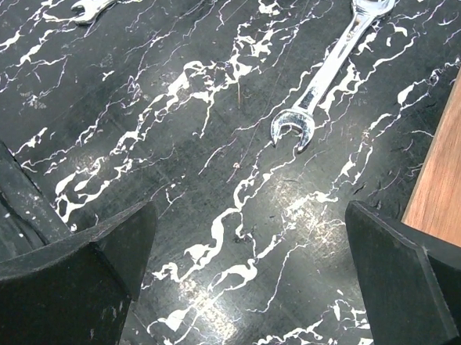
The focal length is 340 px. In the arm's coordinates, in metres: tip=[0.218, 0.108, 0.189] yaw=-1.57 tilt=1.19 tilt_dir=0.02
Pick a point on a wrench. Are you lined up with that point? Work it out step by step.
Wrench: pixel (294, 117)
Going straight down, the gripper lands at: (262, 243)
Error right in the image ≈ 0.035 m
Error up in the image ≈ 0.123 m
Image right, in the arm's axes = (cos(yaw), sin(yaw)) = (cos(-1.57), sin(-1.57)) = (0.001, -1.000)
Image up, in the arm's axes = (-sin(yaw), cos(yaw)) = (1.000, 0.001)
Move = error right × image right + error up × image up = 0.035 × (0.001, -1.000) + 0.123 × (1.000, 0.001) = (0.123, -0.035) m
Goal = tip + move = (0.218, 0.108) + (0.123, -0.035) = (0.341, 0.073) m
Length of the move = √(0.123² + (-0.035)²) = 0.128 m
Lined up (within 0.02 m)? 0.128 ≥ 0.02, so no
